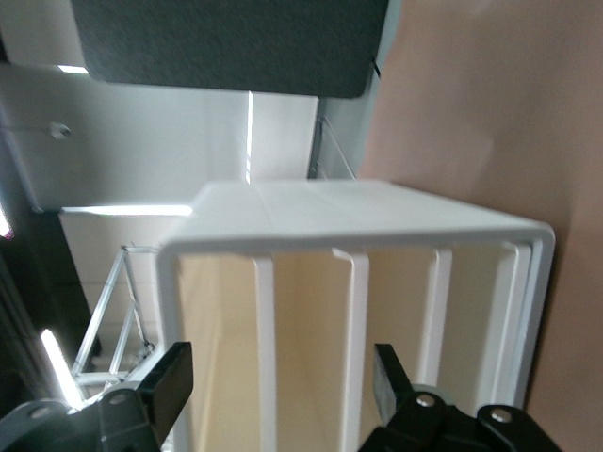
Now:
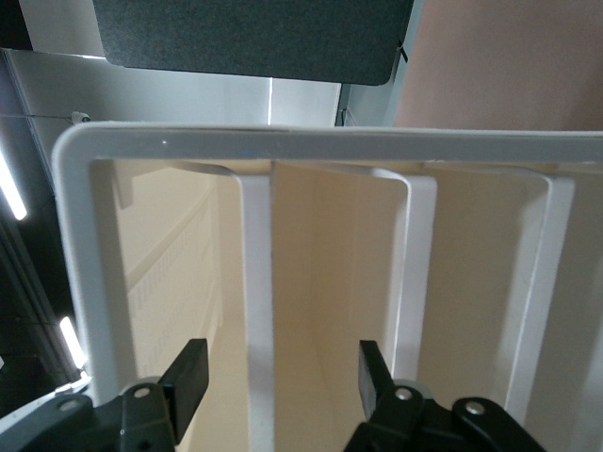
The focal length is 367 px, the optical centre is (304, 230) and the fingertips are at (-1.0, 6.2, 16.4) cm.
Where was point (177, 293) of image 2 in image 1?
[200, 319]
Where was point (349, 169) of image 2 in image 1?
[318, 251]
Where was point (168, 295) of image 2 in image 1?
[197, 322]
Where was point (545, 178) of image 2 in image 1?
[435, 250]
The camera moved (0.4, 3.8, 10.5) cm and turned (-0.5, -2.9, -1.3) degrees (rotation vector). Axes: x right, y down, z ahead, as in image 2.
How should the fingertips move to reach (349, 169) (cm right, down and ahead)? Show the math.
Same point in image 1: (318, 251)
Lens distortion: small
Corrected for the turn = (318, 251) rotated by (0.5, 2.9, 1.3) degrees = (336, 248)
Shift in y = 248 - 169 = 79 px
Pixels from centre = 248 - 230 = 18 px
Depth = (focal length · move down - pixels from centre · move ahead) / shift = (367 · 3.8 - 18 · 10.5) / 79 = (1394.6 - 189) / 79 = 1205.6 / 79 = 15.3 cm
Right of the camera = (x - centre x) · depth / focal length = (349 - 304) · 15.3 / 367 = 1.9 cm
Down from the camera = (y - centre y) · depth / focal length = (169 - 230) · 15.3 / 367 = -2.5 cm
From the fingertips = (right, down, depth) - fingertips = (1.9, -2.5, 15.3) - (-1.0, 6.2, 16.4) = (2.9, -8.7, -1.1) cm
Between the fingers? no
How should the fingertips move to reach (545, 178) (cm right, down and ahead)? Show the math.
Same point in image 1: (435, 250)
Lens distortion: small
Corrected for the turn = (435, 250) rotated by (0.5, 2.9, 1.3) degrees = (456, 250)
Shift in x = 456 - 545 = -89 px
Pixels from centre = 456 - 304 = 152 px
Depth = (focal length · move right - pixels from centre · move ahead) / shift = (367 · 0.4 - 152 · 10.5) / (-89) = (146.8 - 1596) / (-89) = -1449.2 / (-89) = 16.3 cm
Right of the camera = (x - centre x) · depth / focal length = (545 - 304) · 16.3 / 367 = 10.7 cm
Down from the camera = (y - centre y) · depth / focal length = (178 - 230) · 16.3 / 367 = -2.3 cm
From the fingertips = (right, down, depth) - fingertips = (10.7, -2.3, 16.3) - (-1.0, 6.2, 16.4) = (11.7, -8.5, -0.1) cm
Between the fingers? no
